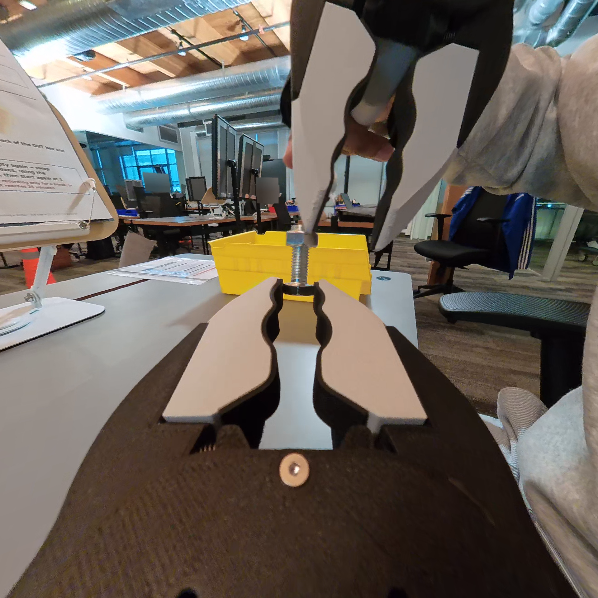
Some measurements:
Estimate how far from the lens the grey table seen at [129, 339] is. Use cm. 33.6 cm
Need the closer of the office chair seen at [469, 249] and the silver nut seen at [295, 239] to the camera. The silver nut
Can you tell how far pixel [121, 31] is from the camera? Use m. 2.712 m
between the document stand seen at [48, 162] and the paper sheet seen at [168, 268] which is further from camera The paper sheet
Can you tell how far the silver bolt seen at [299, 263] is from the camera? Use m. 0.133 m
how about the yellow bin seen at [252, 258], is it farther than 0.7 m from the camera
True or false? False
